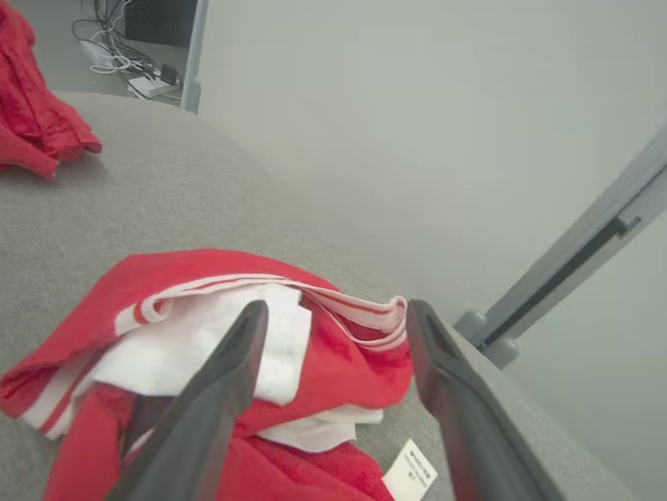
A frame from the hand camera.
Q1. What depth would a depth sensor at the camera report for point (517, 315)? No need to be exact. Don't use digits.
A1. Twenty-two inches.

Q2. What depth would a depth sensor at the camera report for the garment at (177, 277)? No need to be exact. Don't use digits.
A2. Six inches.

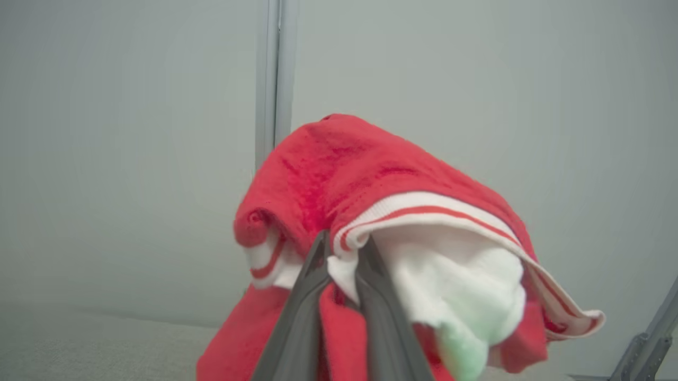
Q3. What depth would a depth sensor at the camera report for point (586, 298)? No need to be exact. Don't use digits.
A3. Twenty-three inches.

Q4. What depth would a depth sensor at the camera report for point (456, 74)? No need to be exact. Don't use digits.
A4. Nineteen inches.

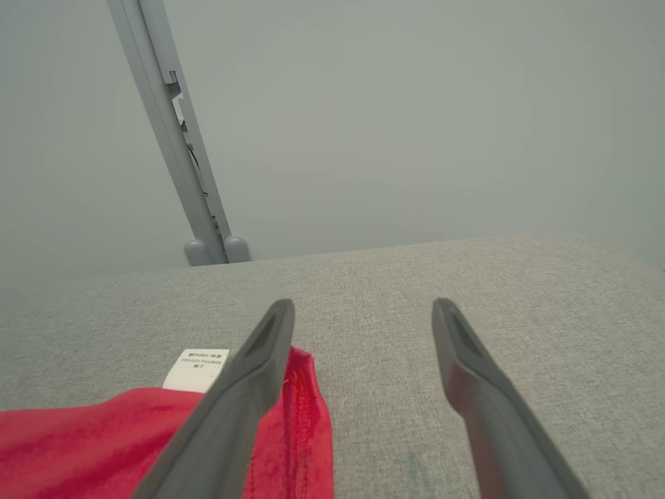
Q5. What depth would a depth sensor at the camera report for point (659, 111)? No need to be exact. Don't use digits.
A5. Twenty inches.

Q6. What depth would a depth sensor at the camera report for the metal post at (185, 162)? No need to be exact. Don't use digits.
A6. Twenty-two inches.

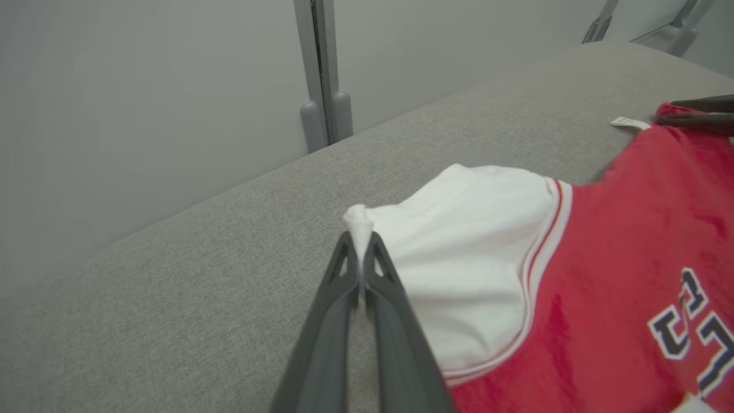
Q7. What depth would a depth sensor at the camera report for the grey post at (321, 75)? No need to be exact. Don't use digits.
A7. Twenty-one inches.

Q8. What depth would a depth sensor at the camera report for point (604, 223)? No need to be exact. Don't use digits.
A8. Seven inches.

